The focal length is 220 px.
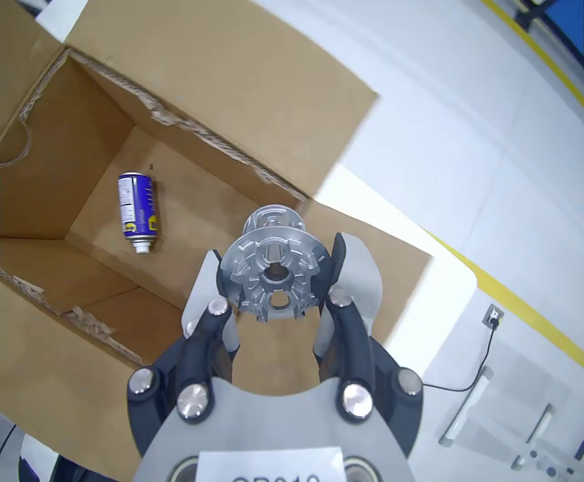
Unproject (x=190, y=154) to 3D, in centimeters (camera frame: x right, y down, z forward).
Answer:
(-13.5, -11.8, 31.6)

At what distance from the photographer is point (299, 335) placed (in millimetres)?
197

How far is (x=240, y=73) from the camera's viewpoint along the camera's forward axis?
0.667 ft

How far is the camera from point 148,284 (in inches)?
13.66

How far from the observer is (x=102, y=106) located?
0.924 ft

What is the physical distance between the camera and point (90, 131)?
289 millimetres

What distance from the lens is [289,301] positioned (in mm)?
112

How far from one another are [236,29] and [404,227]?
15.25 inches

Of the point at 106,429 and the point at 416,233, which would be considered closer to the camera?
the point at 106,429

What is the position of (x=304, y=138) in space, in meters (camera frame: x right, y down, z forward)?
(0.019, -0.096, 0.214)

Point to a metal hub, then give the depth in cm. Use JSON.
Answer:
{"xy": [269, 283], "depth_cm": 10.8}

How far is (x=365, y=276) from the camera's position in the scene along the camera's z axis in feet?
0.311

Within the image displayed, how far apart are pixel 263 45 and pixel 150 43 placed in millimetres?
108

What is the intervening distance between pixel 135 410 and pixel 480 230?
5.013 ft

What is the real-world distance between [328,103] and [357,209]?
22.4 centimetres

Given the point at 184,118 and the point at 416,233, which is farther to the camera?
the point at 416,233

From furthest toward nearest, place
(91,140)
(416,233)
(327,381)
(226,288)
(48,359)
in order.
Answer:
(416,233)
(91,140)
(48,359)
(226,288)
(327,381)

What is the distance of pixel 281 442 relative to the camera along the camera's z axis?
52 mm
